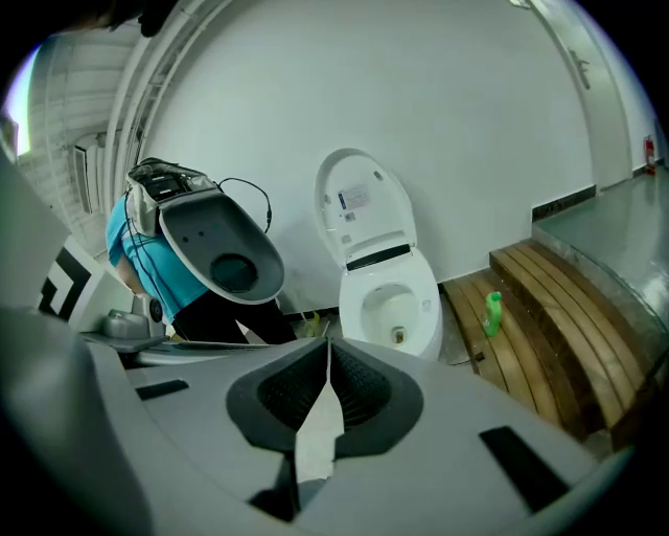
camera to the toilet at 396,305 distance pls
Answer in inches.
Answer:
26.7 inches
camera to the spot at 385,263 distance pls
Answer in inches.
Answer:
26.1 inches
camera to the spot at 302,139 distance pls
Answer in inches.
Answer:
25.0 inches
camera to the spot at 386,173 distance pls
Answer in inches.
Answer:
23.8 inches
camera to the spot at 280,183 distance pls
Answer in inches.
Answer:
29.7 inches
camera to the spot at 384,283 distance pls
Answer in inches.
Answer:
24.4 inches
